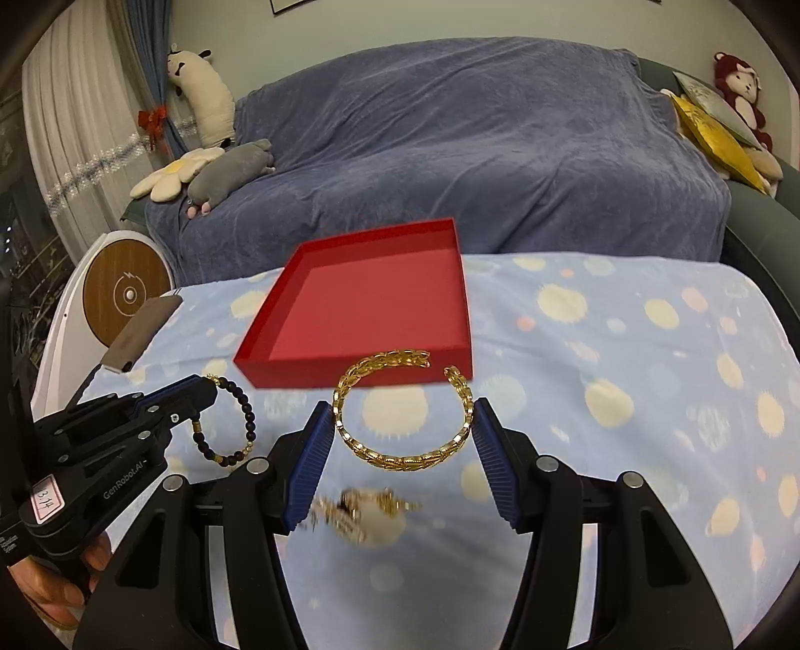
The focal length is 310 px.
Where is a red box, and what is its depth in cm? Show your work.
Pixel: (354, 296)
Endpoints: (254, 320), (466, 298)
Span in the image = √((466 − 254)² + (320 − 298)²) = 213 px
Real span ≈ 25.2 cm
Depth = focal length × real span / span in the image = 310 × 25.2 / 213 = 36.7 cm
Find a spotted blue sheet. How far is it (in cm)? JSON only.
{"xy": [662, 369], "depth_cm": 22.4}
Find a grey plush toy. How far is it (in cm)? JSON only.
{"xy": [243, 163], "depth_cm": 104.8}
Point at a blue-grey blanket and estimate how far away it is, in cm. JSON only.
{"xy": [545, 145], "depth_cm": 77.1}
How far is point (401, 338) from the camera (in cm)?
33.0
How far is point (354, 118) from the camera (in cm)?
102.0
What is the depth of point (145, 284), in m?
0.921
